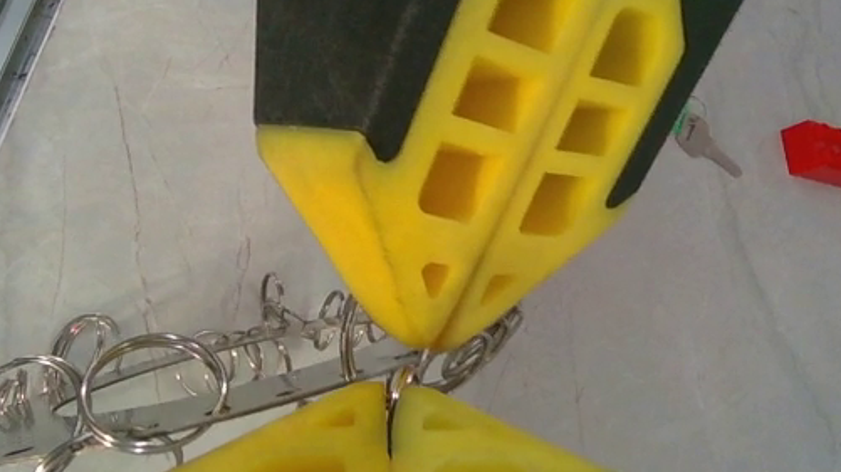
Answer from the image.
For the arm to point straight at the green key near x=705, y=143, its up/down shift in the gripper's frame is 8.2 cm down.
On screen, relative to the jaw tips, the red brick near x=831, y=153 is higher.
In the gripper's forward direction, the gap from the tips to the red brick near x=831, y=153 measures 30.7 cm.
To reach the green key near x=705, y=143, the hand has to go right.
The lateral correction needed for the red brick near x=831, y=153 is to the right.
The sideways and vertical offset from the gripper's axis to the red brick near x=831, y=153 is 28.1 cm to the right and 9.6 cm down.
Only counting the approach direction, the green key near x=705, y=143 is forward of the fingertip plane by 28.9 cm.
